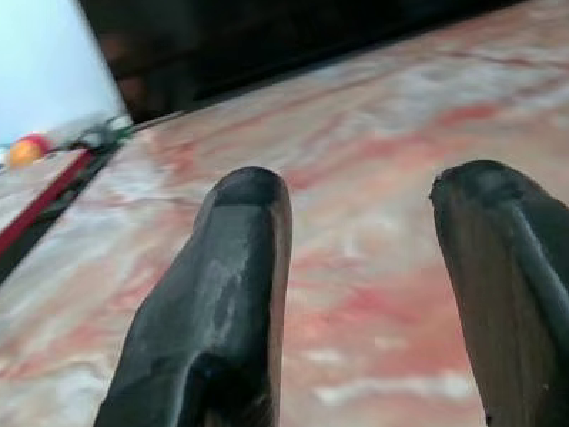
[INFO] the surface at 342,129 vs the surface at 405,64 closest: the surface at 342,129
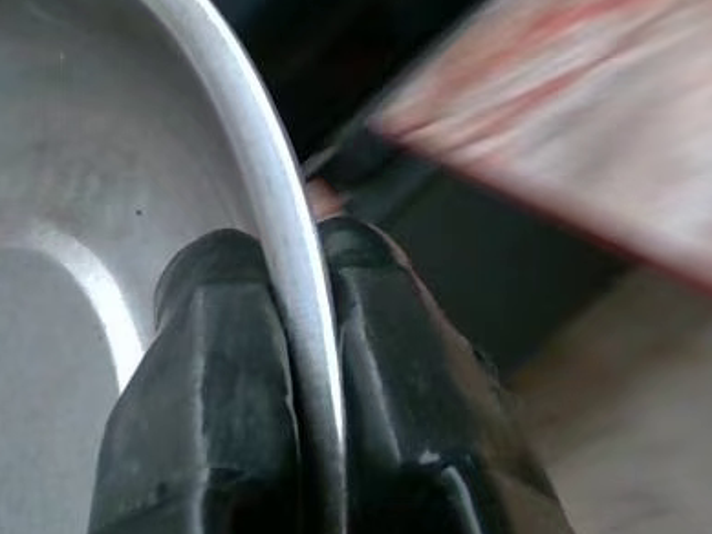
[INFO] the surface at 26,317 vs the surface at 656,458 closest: the surface at 26,317
